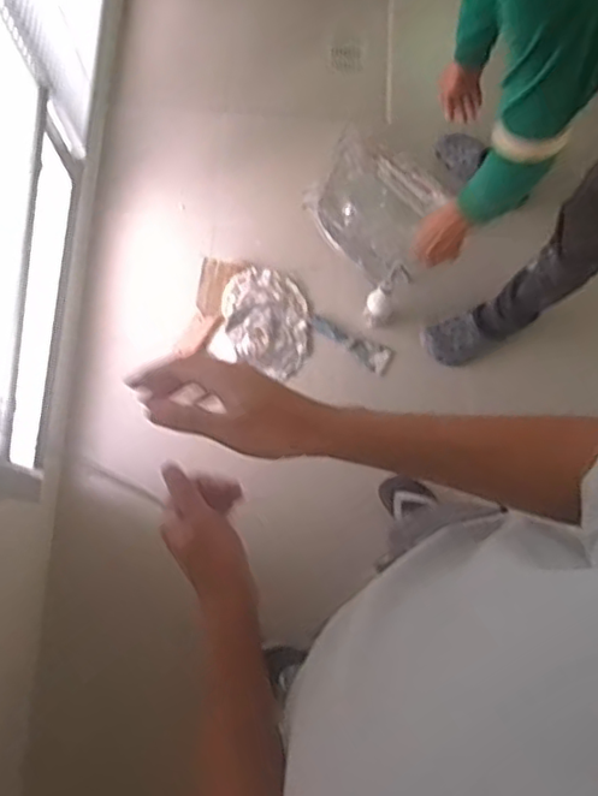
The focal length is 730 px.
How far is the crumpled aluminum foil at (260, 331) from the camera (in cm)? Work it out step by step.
Endpoints: (267, 267), (267, 376)
Actual size ≈ 24.5 cm
Size in the image = 376 - 267 = 109 px
Distance = focal length × actual size / size in the image = 730 × 24.5 / 109 = 164.1 cm
